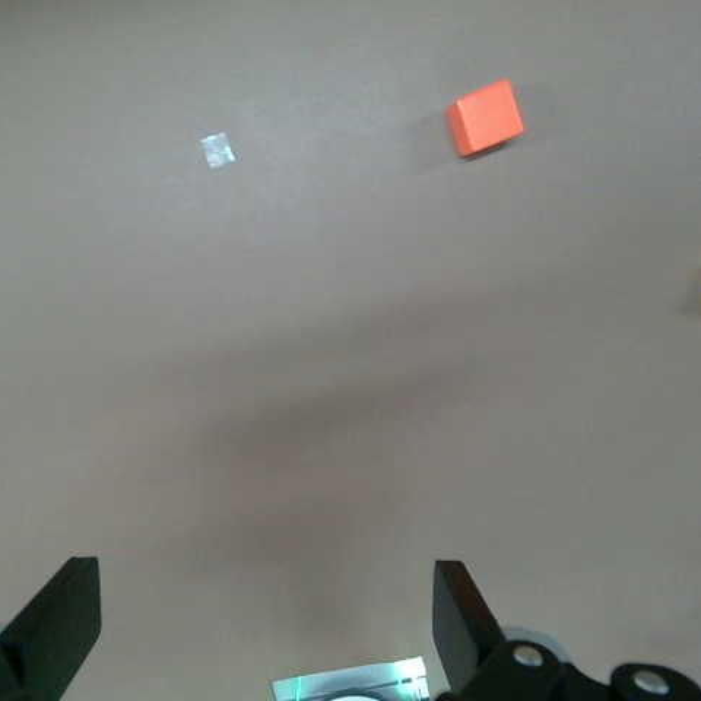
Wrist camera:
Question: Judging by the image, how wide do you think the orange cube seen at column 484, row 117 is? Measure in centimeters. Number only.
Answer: 6

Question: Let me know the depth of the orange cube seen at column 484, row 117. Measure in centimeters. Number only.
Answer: 52

